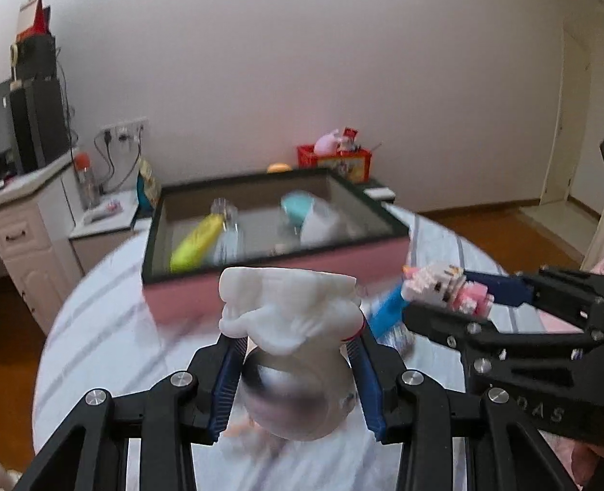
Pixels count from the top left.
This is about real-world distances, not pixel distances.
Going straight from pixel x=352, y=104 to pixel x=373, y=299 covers 1.4 meters.
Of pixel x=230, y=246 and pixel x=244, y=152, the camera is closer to pixel x=230, y=246.
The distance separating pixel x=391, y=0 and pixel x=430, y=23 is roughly 0.3 meters.
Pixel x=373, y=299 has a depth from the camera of 0.3 meters.
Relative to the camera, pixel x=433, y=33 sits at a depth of 1.3 meters.
